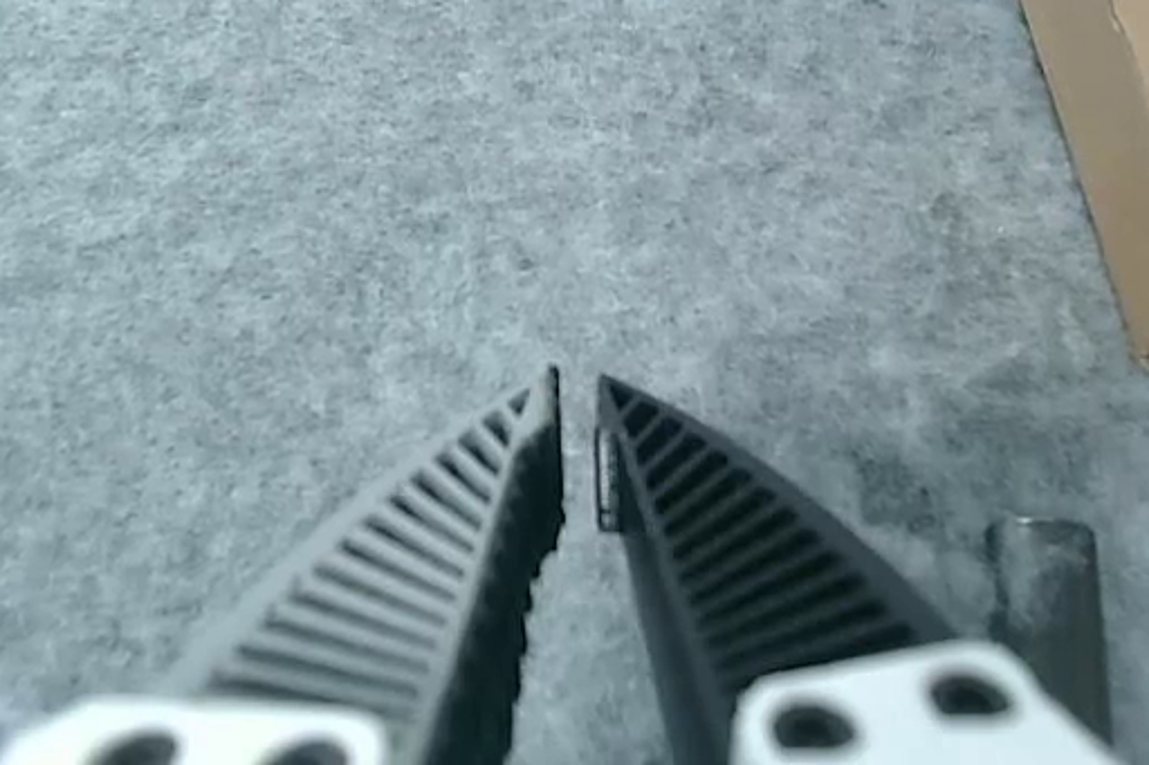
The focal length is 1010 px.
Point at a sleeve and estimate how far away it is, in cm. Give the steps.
Pixel: (1049, 588)
Endpoints: (988, 634), (1102, 626)
Span in the image = √((1102 − 988)² + (634 − 626)²) = 114 px
Actual span ≈ 1.8 cm
Depth = focal length × actual span ÷ span in the image = 1010 × 1.8 ÷ 114 = 15.9 cm
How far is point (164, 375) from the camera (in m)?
0.189
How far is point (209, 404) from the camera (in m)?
0.185
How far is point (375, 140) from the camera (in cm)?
21.3
